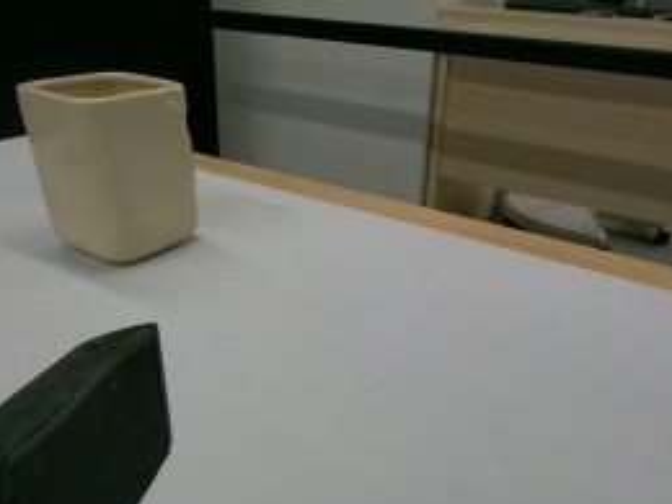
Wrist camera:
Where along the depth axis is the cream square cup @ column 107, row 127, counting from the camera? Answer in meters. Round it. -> 0.32
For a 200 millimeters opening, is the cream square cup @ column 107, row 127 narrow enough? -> yep
